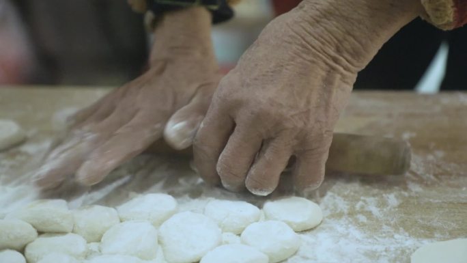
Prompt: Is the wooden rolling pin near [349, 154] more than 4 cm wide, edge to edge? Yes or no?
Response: No

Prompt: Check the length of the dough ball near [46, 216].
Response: 4.1 cm

